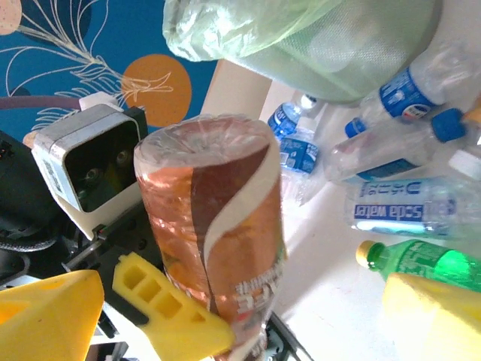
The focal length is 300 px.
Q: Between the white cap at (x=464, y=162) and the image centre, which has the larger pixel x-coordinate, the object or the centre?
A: The object
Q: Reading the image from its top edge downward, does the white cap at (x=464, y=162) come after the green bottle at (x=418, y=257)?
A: No
